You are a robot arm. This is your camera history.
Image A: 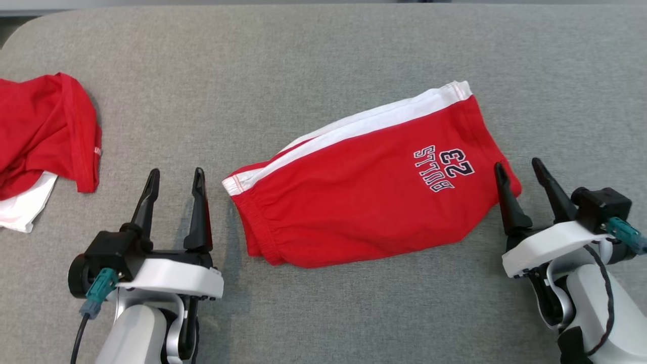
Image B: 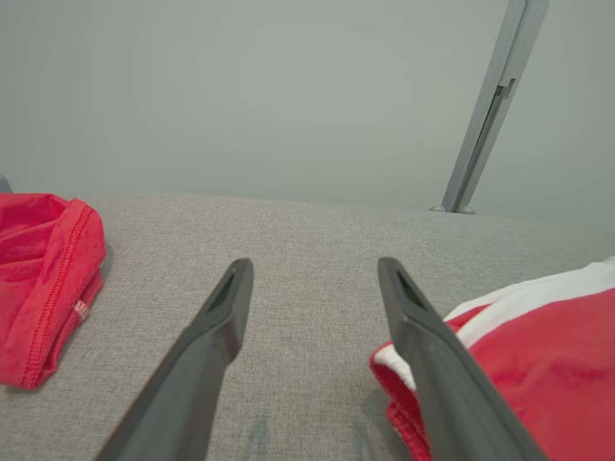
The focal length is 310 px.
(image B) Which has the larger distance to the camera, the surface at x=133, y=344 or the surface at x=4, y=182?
surface at x=4, y=182
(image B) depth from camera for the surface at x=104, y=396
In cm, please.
16.0
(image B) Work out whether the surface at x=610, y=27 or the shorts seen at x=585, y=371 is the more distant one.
surface at x=610, y=27
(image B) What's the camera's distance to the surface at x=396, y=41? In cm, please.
53.0
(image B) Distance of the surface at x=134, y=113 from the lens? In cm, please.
60.5
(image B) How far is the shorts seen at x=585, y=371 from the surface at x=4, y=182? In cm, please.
98.4
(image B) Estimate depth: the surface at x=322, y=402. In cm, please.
16.1
